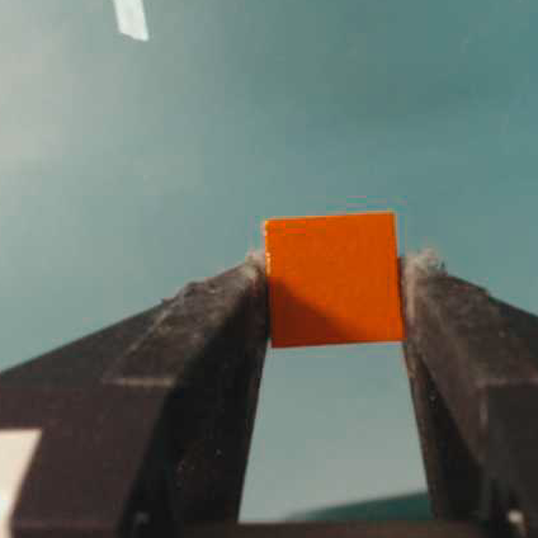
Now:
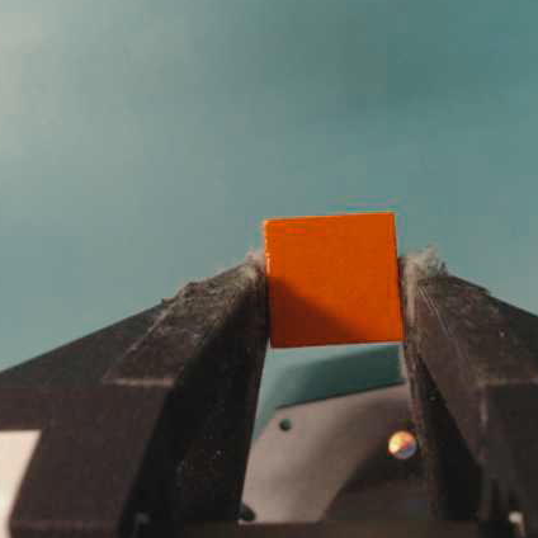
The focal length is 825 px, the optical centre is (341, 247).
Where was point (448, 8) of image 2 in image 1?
[468, 145]
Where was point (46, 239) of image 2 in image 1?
hidden
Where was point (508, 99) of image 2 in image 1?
[527, 243]
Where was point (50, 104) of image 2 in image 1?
[48, 228]
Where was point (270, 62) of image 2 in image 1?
[281, 194]
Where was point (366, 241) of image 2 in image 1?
moved
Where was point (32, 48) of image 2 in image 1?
[31, 168]
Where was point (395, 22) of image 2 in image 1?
[412, 157]
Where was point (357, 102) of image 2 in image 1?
hidden
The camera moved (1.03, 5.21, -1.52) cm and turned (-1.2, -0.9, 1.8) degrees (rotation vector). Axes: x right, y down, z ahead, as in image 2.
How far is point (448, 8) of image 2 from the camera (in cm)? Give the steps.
In image 1: (468, 145)
Lens distortion: small
With the camera's turn undone = (468, 145) rotated by (1.2, 0.9, -1.8) degrees = (478, 123)
Shift in y = 123 - 8 = 115 px
Pixels from centre = 123 - 247 = -124 px
Depth = (focal length * move down - pixels from centre * move ahead) / shift = (825 * 5.21 - (-124) * (-1.52)) / 115 = (4298.25 - 188.48) / 115 = 4109.77 / 115 = 35.7 cm
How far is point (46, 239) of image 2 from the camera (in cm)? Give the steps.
In image 1: hidden, so can't triangulate
Depth by eye: about 36.4 cm
